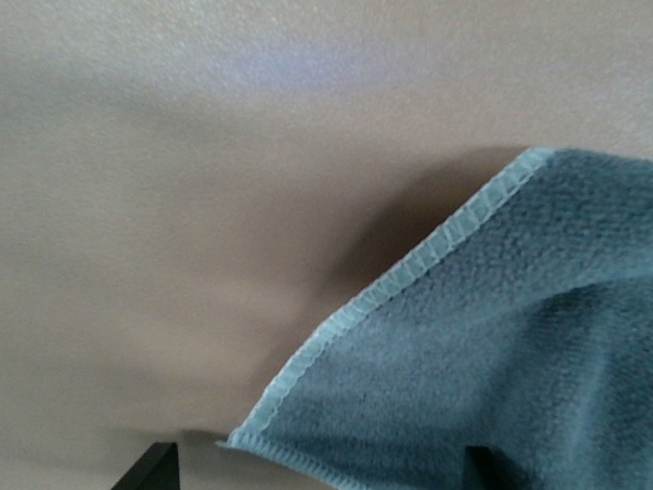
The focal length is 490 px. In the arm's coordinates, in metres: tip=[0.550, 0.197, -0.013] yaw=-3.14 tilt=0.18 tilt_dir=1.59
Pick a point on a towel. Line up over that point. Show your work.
Towel: pixel (568, 327)
Where the gripper would land: (325, 455)
Error right in the image ≈ 0.068 m
Error up in the image ≈ 0.053 m
Image right, in the arm's axes = (cos(yaw), sin(yaw)) = (cos(-3.14), sin(-3.14)) = (-1.000, -0.002)
Image up, in the arm's axes = (-sin(yaw), cos(yaw)) = (0.002, -1.000)
Move = error right × image right + error up × image up = 0.068 × (-1.000, -0.002) + 0.053 × (0.002, -1.000) = (-0.068, -0.053) m
Goal = tip + move = (0.550, 0.197) + (-0.068, -0.053) = (0.482, 0.144) m
Distance to move = √((-0.068)² + (-0.053)²) = 0.086 m
Lined up already (within 0.02 m)? 0.086 ≥ 0.02, so no
